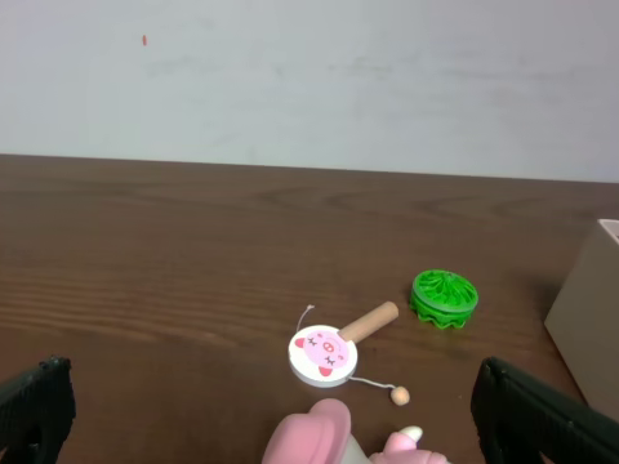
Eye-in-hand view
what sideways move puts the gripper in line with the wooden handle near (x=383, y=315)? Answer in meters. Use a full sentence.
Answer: I need to move sideways to line up with the wooden handle near (x=383, y=315), and the move is 0.093 m to the right.
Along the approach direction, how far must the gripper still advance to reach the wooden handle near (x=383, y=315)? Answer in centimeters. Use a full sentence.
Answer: Looking down the gripper's axis, the fingertips are behind the wooden handle near (x=383, y=315) by 20.3 cm.
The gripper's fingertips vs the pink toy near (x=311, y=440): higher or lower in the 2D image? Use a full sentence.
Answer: The gripper's fingertips are higher in the 2D image.
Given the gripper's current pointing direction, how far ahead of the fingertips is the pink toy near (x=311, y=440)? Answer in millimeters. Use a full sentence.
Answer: To be level with the pink toy near (x=311, y=440), the gripper must still advance 66 mm.
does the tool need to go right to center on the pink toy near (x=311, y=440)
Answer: Yes
